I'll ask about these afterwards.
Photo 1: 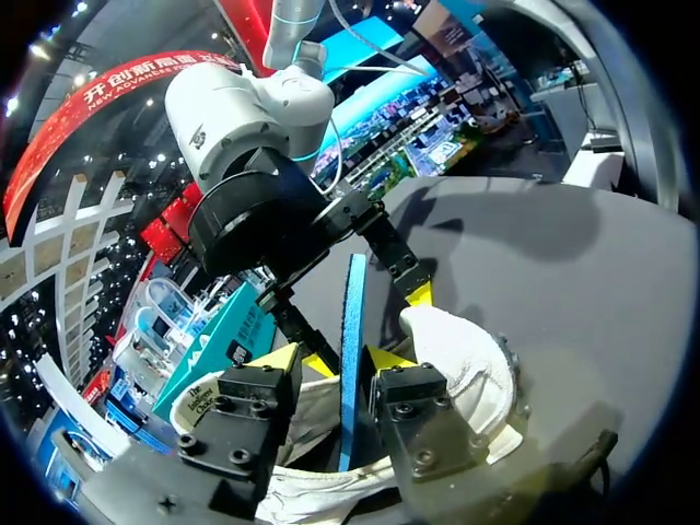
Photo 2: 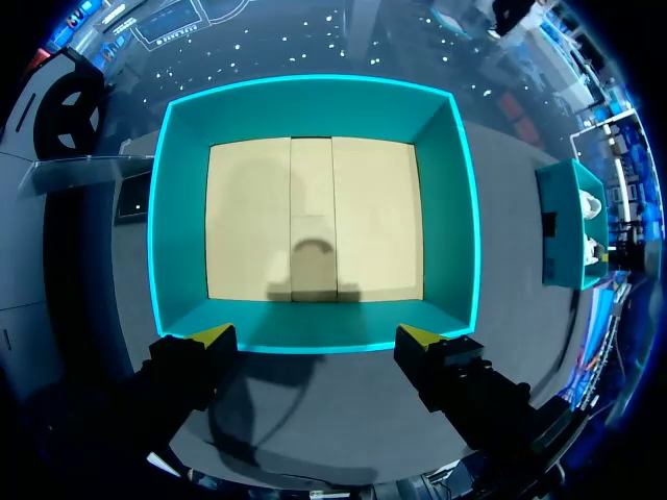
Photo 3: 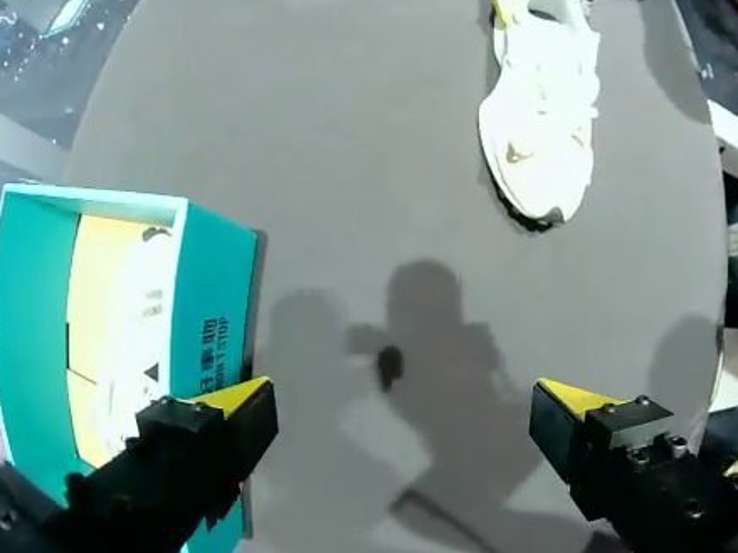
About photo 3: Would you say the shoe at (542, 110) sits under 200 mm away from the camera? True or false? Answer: false
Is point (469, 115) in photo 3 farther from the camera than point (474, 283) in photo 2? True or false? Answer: true
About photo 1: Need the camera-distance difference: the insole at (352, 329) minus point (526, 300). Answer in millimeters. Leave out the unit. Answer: -64
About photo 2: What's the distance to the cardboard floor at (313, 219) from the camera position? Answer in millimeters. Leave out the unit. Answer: 328
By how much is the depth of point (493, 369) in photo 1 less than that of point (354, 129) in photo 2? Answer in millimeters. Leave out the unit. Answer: 218
